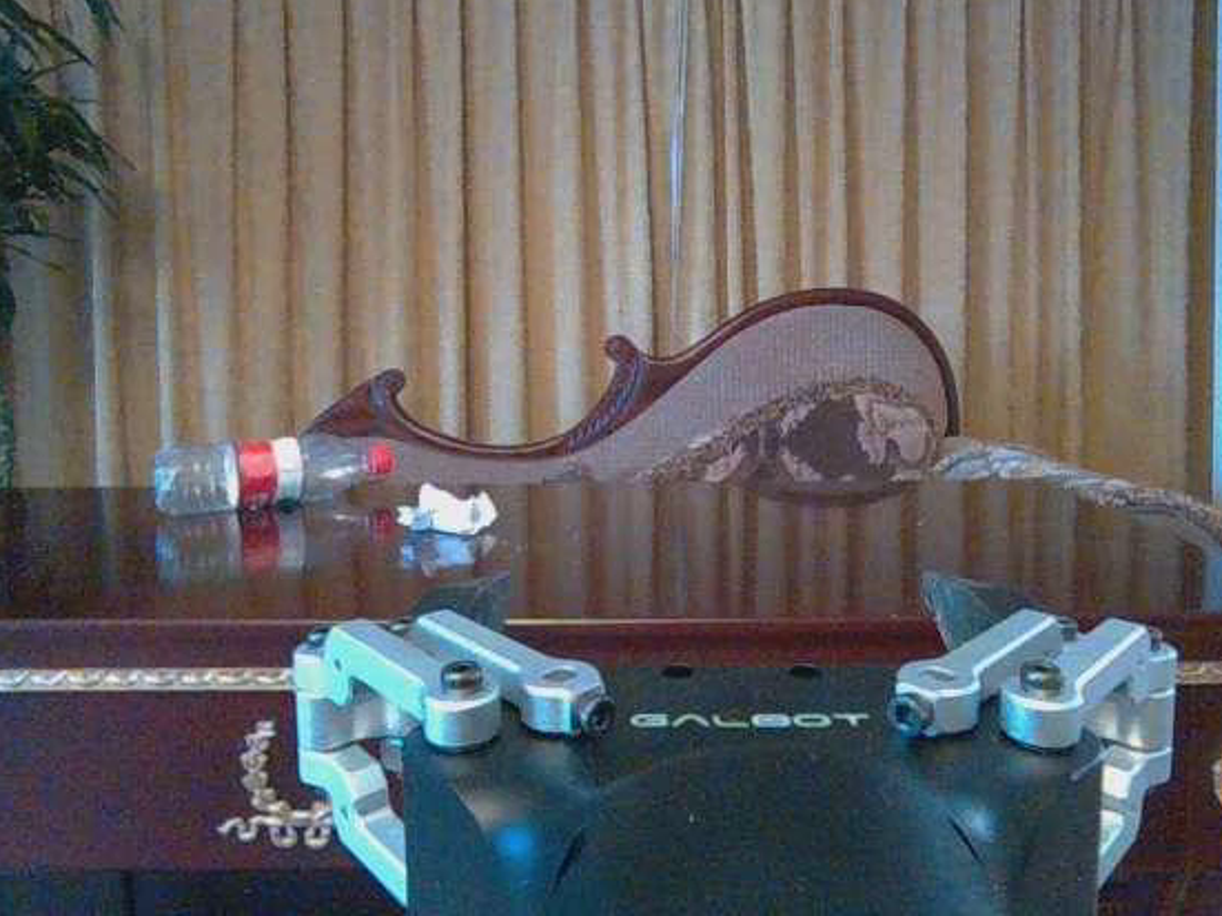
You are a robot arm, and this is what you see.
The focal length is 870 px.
the bottle @ [256, 473] grasp width (m): 0.06
the bottle @ [256, 473] longest visible dimension (m): 0.21
